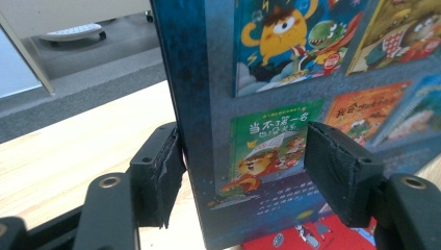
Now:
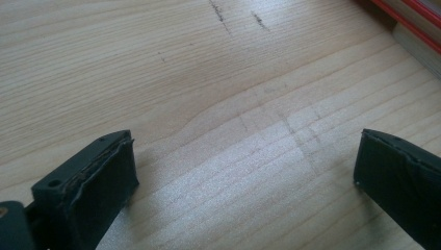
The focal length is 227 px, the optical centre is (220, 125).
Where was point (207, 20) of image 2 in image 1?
out of view
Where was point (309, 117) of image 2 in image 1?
out of view
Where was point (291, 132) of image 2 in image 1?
out of view
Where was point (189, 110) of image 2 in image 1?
out of view
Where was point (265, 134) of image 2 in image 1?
out of view
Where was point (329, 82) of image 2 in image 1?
out of view
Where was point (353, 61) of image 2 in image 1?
out of view
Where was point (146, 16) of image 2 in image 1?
out of view
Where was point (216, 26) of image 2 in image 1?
out of view
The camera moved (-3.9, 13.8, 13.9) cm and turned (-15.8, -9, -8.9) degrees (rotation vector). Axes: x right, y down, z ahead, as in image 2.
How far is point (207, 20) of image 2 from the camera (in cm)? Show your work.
In image 1: out of view, so can't triangulate
Estimated depth ≈ 14.1 cm
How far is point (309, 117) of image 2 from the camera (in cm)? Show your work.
In image 1: out of view, so can't triangulate
Estimated depth ≈ 11.1 cm
